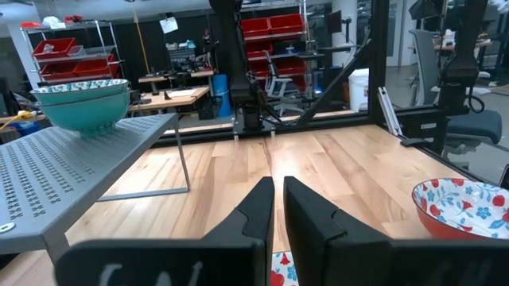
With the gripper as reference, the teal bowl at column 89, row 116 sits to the left.
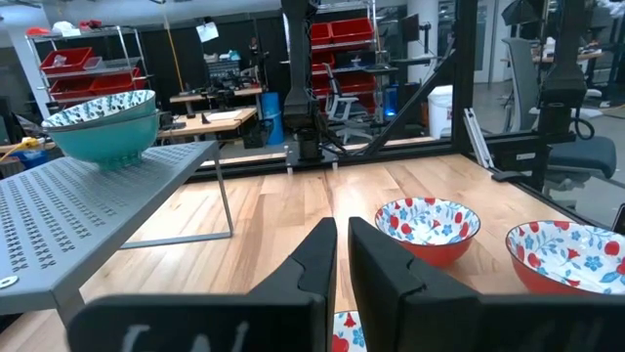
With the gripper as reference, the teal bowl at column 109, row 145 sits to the left.
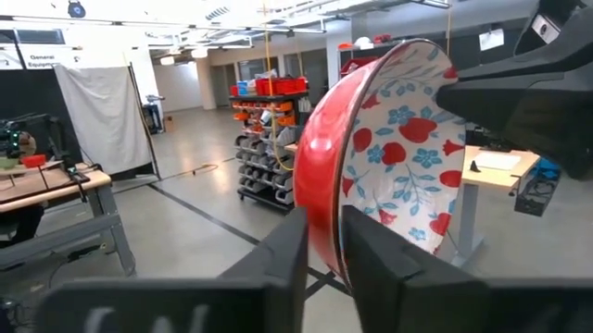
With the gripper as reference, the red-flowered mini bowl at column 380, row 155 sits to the right.
